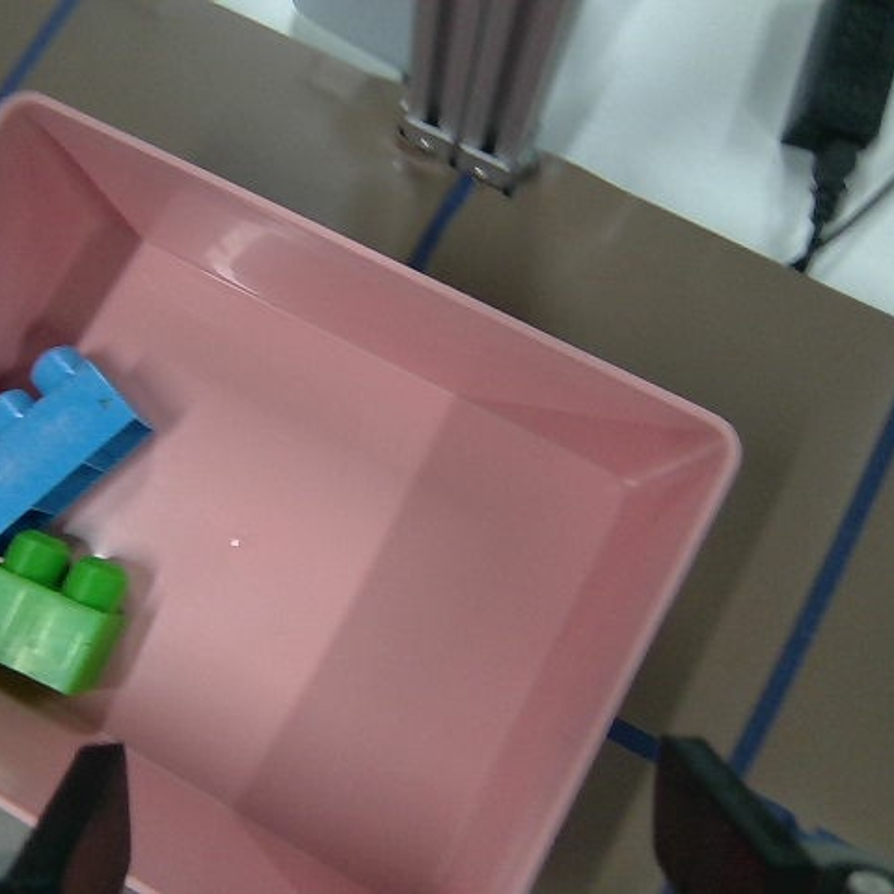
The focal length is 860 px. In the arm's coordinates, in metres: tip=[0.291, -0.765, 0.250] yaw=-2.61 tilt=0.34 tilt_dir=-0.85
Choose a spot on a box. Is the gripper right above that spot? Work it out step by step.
Box: at (338, 300)
Going straight down, the gripper lands at: (390, 699)
Error right in the picture ~ -0.016 m
Error up in the picture ~ 0.174 m
Picture right, in the arm's axes = (cos(yaw), sin(yaw)) = (cos(-2.61), sin(-2.61)) = (-0.862, -0.507)
Picture up, in the arm's axes = (-sin(yaw), cos(yaw)) = (0.507, -0.862)
Move = error right * picture right + error up * picture up = -0.016 * (-0.862, -0.507) + 0.174 * (0.507, -0.862) = (0.102, -0.142) m
Target = tip + move = (0.291, -0.765) + (0.102, -0.142) = (0.393, -0.907) m
Length of the move = sqrt(0.102**2 + (-0.142)**2) = 0.175 m
Lined up (within 0.02 m)? 0.175 >= 0.02, so no
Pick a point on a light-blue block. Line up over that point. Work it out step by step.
Light-blue block: at (30, 457)
Going straight down, the gripper lands at: (390, 699)
Error right in the picture ~ -0.160 m
Error up in the picture ~ 0.112 m
Picture right, in the arm's axes = (cos(yaw), sin(yaw)) = (cos(-2.61), sin(-2.61)) = (-0.862, -0.507)
Picture up, in the arm's axes = (-sin(yaw), cos(yaw)) = (0.507, -0.862)
Move = error right * picture right + error up * picture up = -0.160 * (-0.862, -0.507) + 0.112 * (0.507, -0.862) = (0.195, -0.015) m
Target = tip + move = (0.291, -0.765) + (0.195, -0.015) = (0.486, -0.780) m
Length of the move = sqrt(0.195**2 + (-0.015)**2) = 0.196 m
Lined up to begin with (within 0.02 m)? 0.196 >= 0.02, so no
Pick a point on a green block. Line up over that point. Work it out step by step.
Green block: at (43, 624)
Going straight down, the gripper lands at: (390, 699)
Error right in the picture ~ -0.153 m
Error up in the picture ~ 0.036 m
Picture right, in the arm's axes = (cos(yaw), sin(yaw)) = (cos(-2.61), sin(-2.61)) = (-0.862, -0.507)
Picture up, in the arm's axes = (-sin(yaw), cos(yaw)) = (0.507, -0.862)
Move = error right * picture right + error up * picture up = -0.153 * (-0.862, -0.507) + 0.036 * (0.507, -0.862) = (0.150, 0.047) m
Target = tip + move = (0.291, -0.765) + (0.150, 0.047) = (0.441, -0.718) m
Length of the move = sqrt(0.150**2 + 0.047**2) = 0.157 m
Lined up to begin with (within 0.02 m)? 0.157 >= 0.02, so no
